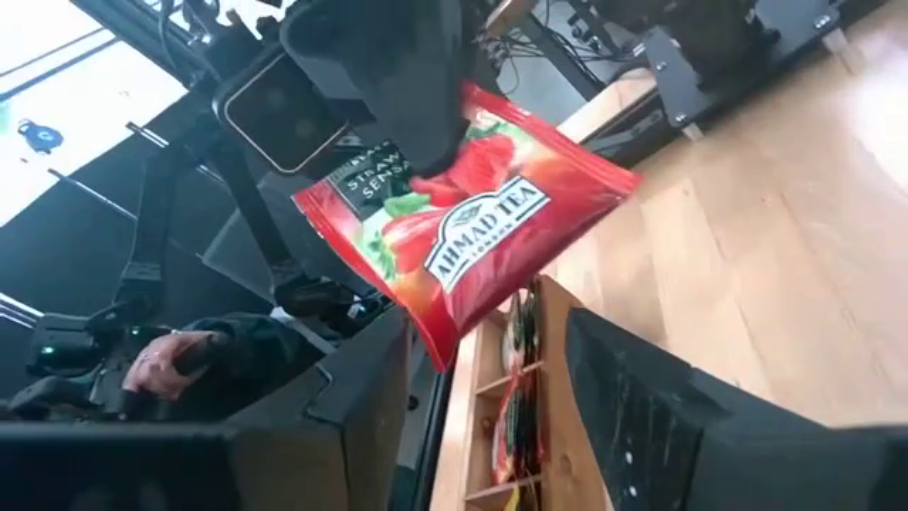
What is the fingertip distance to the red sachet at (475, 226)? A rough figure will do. Roughly 3 centimeters.
